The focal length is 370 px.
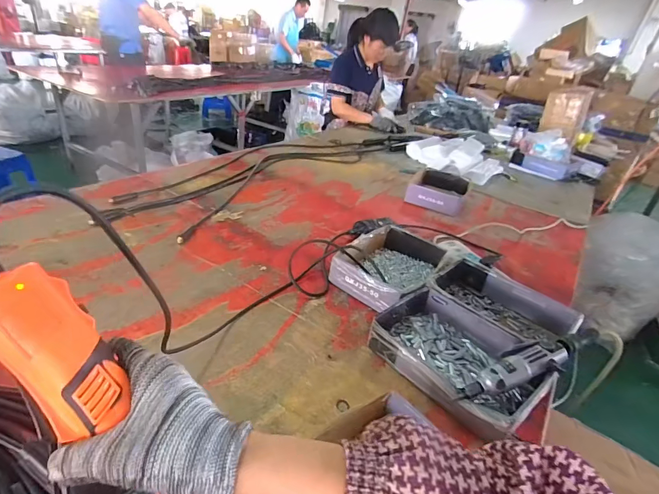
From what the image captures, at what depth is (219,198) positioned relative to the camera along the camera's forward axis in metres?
1.089

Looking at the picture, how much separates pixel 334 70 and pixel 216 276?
219.4 centimetres

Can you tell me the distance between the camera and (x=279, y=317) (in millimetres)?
699

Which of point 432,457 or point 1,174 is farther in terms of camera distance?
point 1,174

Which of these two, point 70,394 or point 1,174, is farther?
point 1,174

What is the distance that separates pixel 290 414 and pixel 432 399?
0.720 ft

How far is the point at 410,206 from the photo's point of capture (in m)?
1.283

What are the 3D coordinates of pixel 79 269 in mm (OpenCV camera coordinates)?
(-514, 46, 717)

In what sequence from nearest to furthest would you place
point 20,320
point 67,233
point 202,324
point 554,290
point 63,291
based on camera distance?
1. point 20,320
2. point 63,291
3. point 202,324
4. point 67,233
5. point 554,290

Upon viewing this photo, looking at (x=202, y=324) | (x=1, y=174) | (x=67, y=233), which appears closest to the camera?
(x=202, y=324)

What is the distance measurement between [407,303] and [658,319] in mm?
2097

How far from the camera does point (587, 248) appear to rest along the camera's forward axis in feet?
7.534

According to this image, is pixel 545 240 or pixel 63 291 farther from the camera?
pixel 545 240

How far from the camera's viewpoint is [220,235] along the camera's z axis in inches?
35.79

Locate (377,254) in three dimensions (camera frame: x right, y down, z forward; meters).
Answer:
(0.117, 0.018, 0.944)

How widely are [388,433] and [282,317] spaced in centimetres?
46.6

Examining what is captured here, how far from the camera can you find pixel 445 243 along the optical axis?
1.024 m

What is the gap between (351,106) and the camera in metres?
2.410

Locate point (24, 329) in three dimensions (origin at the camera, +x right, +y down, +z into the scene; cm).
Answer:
(-16.7, 4.5, 18.8)

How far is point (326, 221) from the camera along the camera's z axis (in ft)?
3.554

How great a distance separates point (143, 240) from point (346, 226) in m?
0.538

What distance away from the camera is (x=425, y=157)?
5.889 ft

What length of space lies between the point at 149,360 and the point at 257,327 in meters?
0.447
